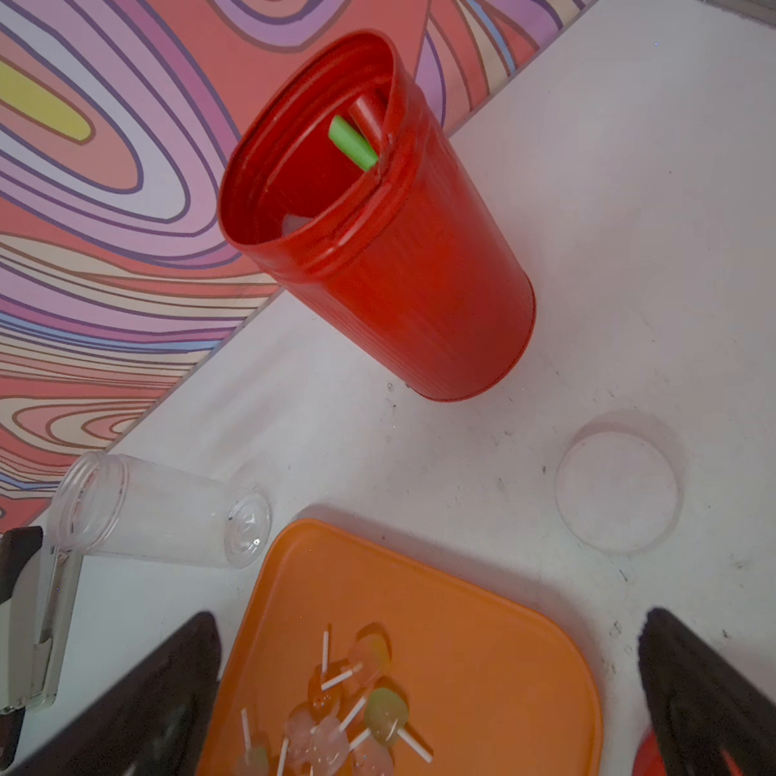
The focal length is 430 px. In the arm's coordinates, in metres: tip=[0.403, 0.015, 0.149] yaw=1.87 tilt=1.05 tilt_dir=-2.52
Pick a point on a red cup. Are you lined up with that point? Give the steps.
Red cup: pixel (400, 262)
Where the gripper would land if it went straight down: (583, 640)
Gap right in the picture: about -0.030 m
Gap up in the picture: about 0.132 m
Picture right, in the arm's axes = (cos(yaw), sin(yaw)) = (cos(1.87), sin(1.87)) = (-0.295, 0.956)
Picture up, in the arm's axes = (-sin(yaw), cos(yaw)) = (-0.956, -0.295)
Move = gap right * picture right + gap up * picture up = -0.030 * (-0.295, 0.956) + 0.132 * (-0.956, -0.295) = (-0.117, -0.068) m
Target = tip + move = (0.403, 0.015) + (-0.117, -0.068) = (0.286, -0.053) m
Length of the move = sqrt((-0.117)^2 + (-0.068)^2) = 0.135 m
Lined up (within 0.02 m)? 0.135 >= 0.02, so no
